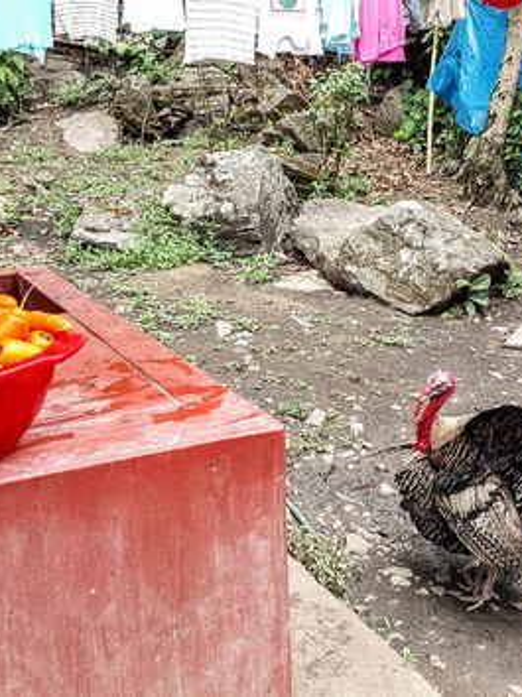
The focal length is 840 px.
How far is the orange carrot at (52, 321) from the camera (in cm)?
186.3
